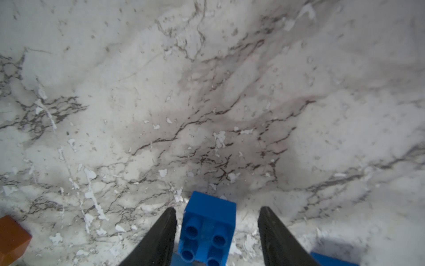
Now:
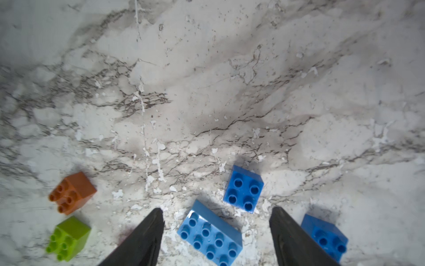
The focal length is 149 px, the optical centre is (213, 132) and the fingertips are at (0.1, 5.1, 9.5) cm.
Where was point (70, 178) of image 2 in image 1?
out of view
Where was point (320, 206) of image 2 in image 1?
[334, 239]
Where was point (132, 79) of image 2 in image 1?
[26, 82]
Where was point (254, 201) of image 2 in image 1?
[223, 252]
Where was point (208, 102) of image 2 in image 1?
[138, 100]
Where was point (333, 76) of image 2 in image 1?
[346, 17]
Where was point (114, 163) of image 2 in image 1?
[41, 201]
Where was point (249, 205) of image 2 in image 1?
[214, 262]
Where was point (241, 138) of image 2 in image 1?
[198, 150]
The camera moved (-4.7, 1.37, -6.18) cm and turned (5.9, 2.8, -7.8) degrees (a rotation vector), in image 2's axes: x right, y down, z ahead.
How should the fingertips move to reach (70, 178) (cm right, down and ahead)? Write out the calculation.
In image 1: out of view, so can't triangulate
Depth by eye ≈ 17.2 cm
Right of the camera ≈ -16.6 cm
Down from the camera ≈ 5.0 cm
From the fingertips = (right, down, depth) - fingertips = (-16.6, 5.0, 17.2) - (0.1, 5.1, 9.5) = (-16.7, -0.1, 7.7) cm
Between the fingers? no
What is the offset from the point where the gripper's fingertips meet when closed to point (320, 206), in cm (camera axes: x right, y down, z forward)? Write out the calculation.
In image 1: (334, 239)
Lens distortion: small
Corrected for the turn = (334, 239) rotated by (-5.9, -2.8, 7.8) degrees = (315, 276)
Disparity in y = 276 - 206 = 70 px
Pixels from centre = 276 - 132 = 144 px
Depth = (focal length * move down - pixels from centre * move ahead) / disparity = (149 * 1.37 - 144 * (-6.18)) / 70 = (204.13 - (-889.92)) / 70 = 1094.05 / 70 = 15.6 cm
Right of the camera ≈ 11.2 cm
Down from the camera ≈ 7.2 cm
From the fingertips = (right, down, depth) - fingertips = (11.2, 7.2, 15.6) - (0.1, 5.1, 9.5) = (11.1, 2.1, 6.1) cm
Between the fingers? no
